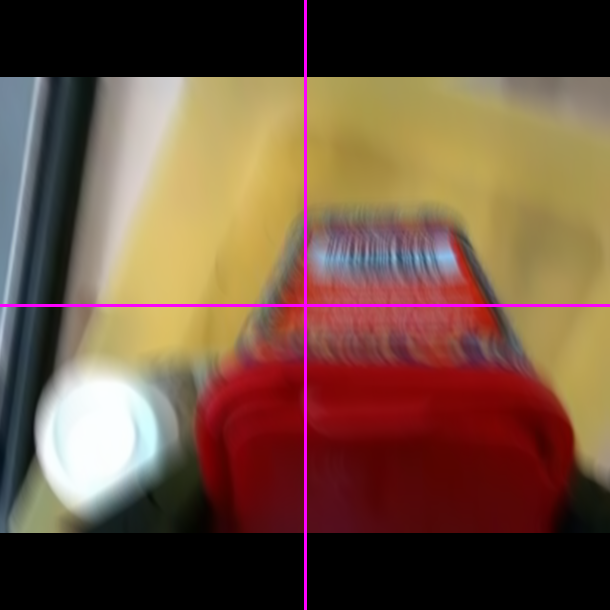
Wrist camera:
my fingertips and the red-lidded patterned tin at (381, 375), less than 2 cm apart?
no
